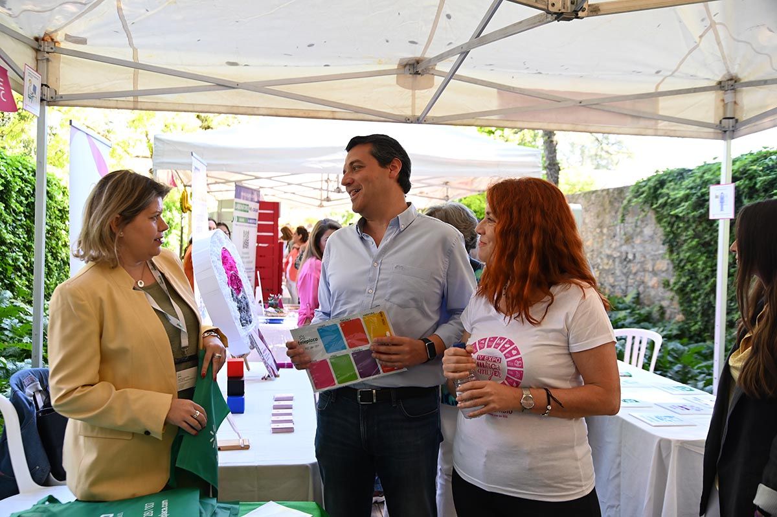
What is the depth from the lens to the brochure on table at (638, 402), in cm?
313.7
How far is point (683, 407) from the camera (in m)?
3.047
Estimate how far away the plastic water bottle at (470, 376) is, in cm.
164.6
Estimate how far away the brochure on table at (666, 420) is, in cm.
282.6
